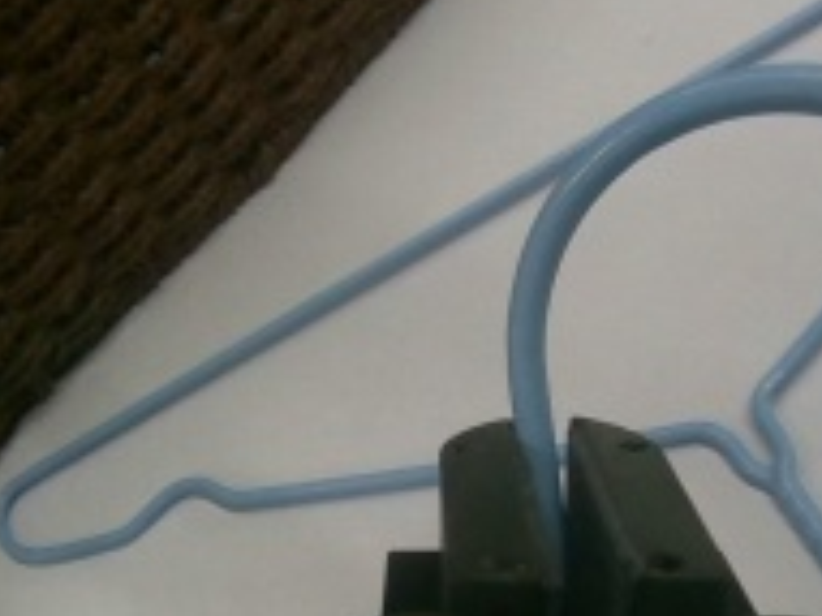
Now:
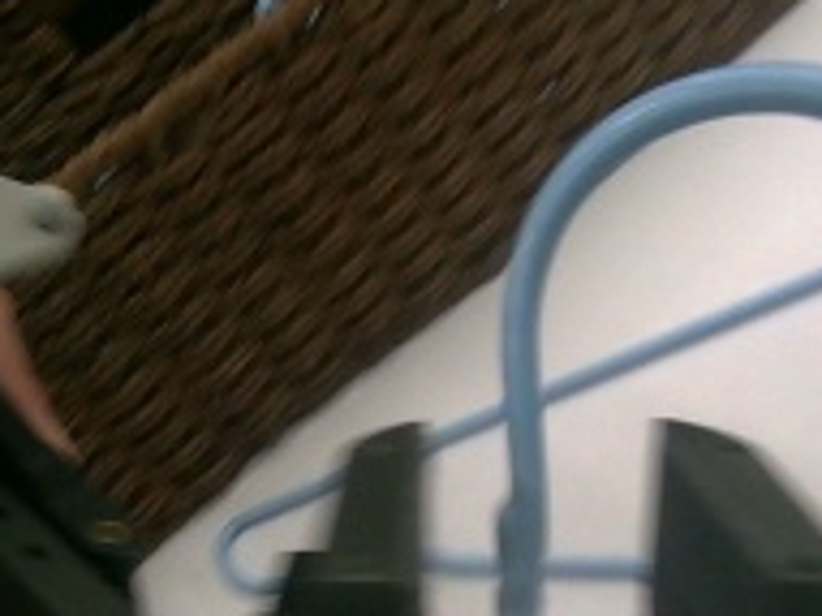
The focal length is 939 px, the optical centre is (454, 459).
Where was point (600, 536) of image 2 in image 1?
[388, 449]
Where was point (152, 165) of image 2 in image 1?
out of view
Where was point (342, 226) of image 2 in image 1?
[71, 142]
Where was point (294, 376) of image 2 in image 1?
[51, 320]
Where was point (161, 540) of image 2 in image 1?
out of view
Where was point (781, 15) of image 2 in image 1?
out of view
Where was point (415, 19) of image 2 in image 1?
out of view
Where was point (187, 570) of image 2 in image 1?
out of view
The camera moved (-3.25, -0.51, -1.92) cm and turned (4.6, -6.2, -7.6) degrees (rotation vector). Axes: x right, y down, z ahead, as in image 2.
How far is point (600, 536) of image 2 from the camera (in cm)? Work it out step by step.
In image 1: (388, 449)
Lens distortion: small
Without the rotation = (388, 449) rotated by (-4.6, 6.2, 7.6) degrees = (486, 522)
Disparity in x = 486 − 600 = -114 px
Pixels from centre = 486 − 454 = 32 px
Depth = (focal length × move right − pixels from centre × move ahead) ÷ disparity = (939 × (-3.25) − 32 × (-1.92)) ÷ (-114) = (-3051.75 − (-61.44)) ÷ (-114) = -2990.31 ÷ (-114) = 26.2 cm
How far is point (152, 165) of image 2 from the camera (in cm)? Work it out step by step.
In image 1: out of view, so can't triangulate
Depth by eye ≈ 26.5 cm
